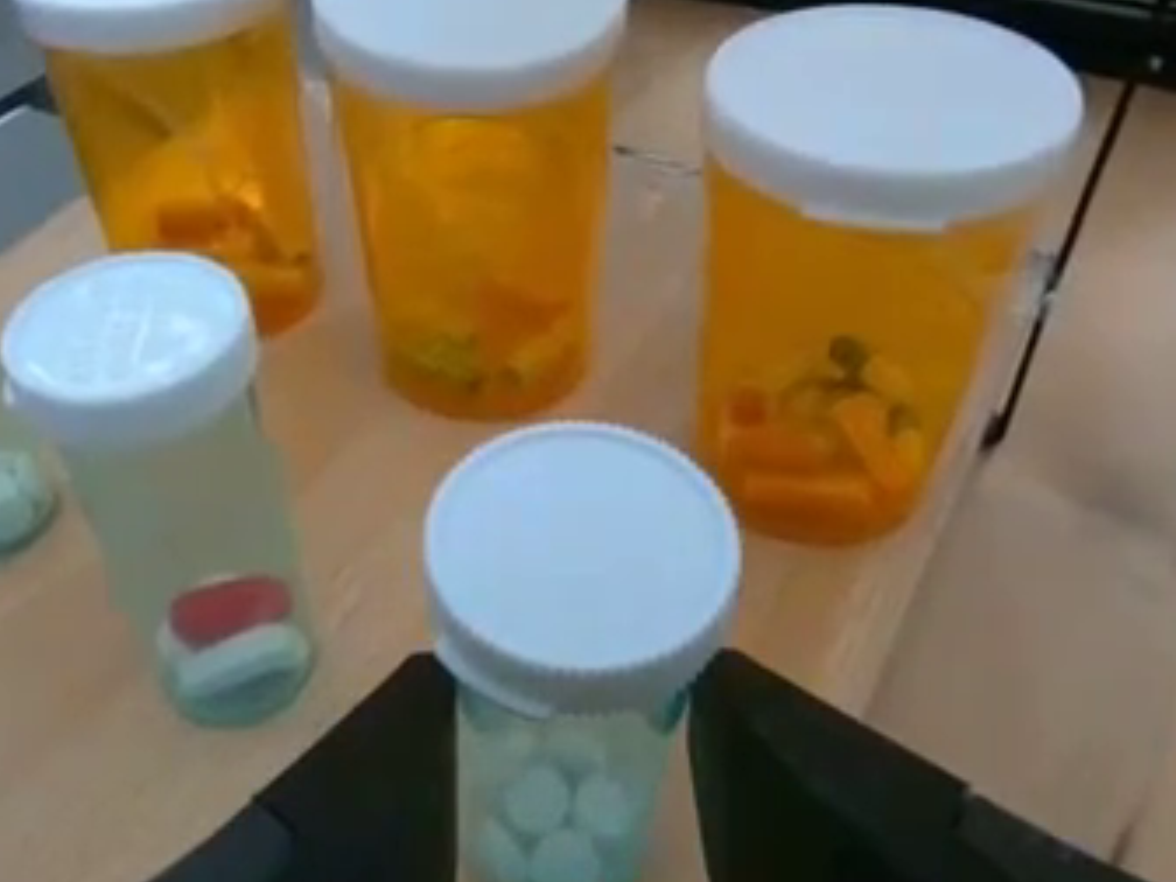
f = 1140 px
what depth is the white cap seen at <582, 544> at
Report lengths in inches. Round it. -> About 4 inches
